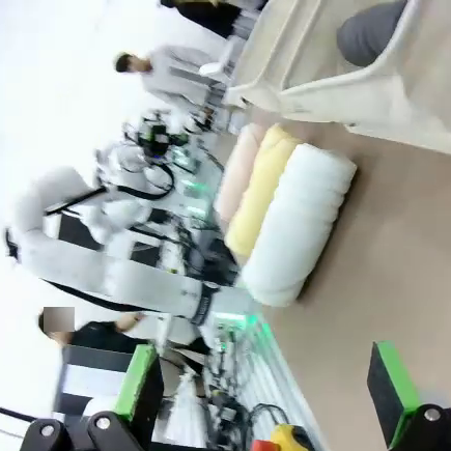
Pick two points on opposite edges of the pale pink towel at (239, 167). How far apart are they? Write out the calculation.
Actual size: about 21.5 cm
Edges: (222, 220), (254, 123)
Size in the image = sqrt((254 - 222)^2 + (220 - 123)^2) = 102 px
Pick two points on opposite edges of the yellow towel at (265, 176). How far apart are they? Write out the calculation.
Actual size: about 21.2 cm
Edges: (232, 251), (285, 133)
Size in the image = sqrt((285 - 232)^2 + (251 - 133)^2) = 129 px
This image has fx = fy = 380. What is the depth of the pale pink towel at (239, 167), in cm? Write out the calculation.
Depth = focal length * actual size / size in the image = 380 * 21.5 / 102 = 80.1 cm
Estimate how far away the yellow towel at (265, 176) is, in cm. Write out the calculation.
Depth = focal length * actual size / size in the image = 380 * 21.2 / 129 = 62.4 cm
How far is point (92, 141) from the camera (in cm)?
413.8
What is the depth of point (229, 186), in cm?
78.5
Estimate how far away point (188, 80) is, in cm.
267.4
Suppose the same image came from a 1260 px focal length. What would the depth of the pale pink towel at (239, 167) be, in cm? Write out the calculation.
Depth = focal length * actual size / size in the image = 1260 * 21.5 / 102 = 265.6 cm
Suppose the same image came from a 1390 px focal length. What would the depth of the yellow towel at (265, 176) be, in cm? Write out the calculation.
Depth = focal length * actual size / size in the image = 1390 * 21.2 / 129 = 228.4 cm
